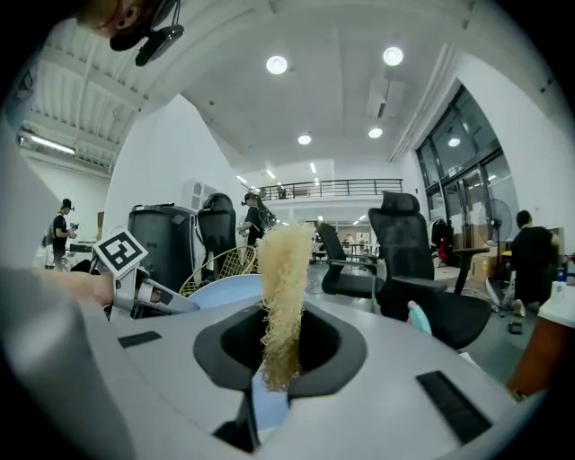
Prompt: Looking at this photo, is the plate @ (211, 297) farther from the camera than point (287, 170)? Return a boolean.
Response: false

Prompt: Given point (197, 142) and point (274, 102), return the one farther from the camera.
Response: point (274, 102)

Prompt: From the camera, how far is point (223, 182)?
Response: 3.29 m

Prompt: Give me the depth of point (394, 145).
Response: 3.94 m

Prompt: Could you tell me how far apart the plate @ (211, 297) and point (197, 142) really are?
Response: 3.39 m

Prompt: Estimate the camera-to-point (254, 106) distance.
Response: 3.72 m

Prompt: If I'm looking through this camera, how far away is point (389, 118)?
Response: 3.05 m

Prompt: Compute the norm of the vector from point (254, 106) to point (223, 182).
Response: 3.14 m

